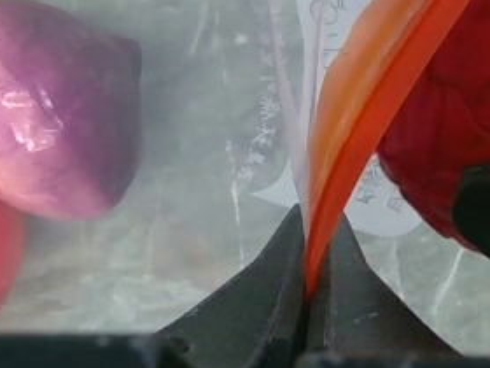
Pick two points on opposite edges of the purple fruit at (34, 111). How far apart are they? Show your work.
Real span ≈ 7.0 cm
Opposite edges: (34, 2), (34, 212)
Span in the image = 212 − 2 = 210 px
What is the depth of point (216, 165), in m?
0.309
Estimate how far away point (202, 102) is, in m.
0.301
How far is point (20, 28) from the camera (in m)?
0.212
